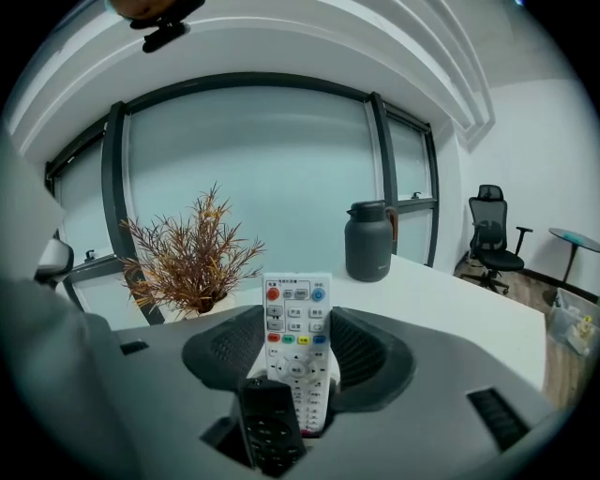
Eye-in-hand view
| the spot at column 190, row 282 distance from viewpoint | 183 mm |
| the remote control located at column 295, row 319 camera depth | 102 mm |
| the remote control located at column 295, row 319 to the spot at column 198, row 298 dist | 187 mm |
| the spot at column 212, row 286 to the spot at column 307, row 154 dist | 793 mm |
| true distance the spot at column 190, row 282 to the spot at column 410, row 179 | 1587 mm |
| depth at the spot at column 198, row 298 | 192 mm |
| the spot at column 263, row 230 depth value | 740 mm |
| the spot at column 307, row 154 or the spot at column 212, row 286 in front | the spot at column 212, row 286 |
